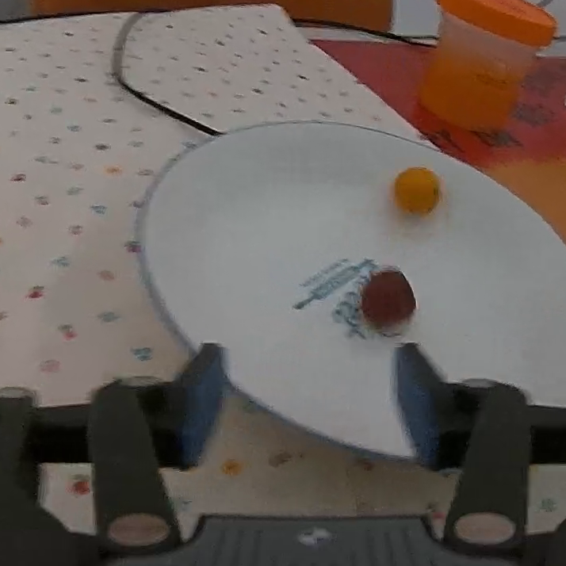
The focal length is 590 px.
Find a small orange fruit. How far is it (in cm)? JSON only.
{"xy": [416, 189], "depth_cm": 30.5}
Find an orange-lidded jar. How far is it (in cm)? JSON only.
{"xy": [485, 51], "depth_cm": 43.1}
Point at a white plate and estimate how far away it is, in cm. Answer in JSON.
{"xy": [239, 226], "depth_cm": 27.2}
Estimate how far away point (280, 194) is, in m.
0.296
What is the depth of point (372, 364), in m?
0.239
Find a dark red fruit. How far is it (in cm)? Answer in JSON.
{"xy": [388, 298], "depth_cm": 24.6}
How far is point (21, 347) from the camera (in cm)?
20.3
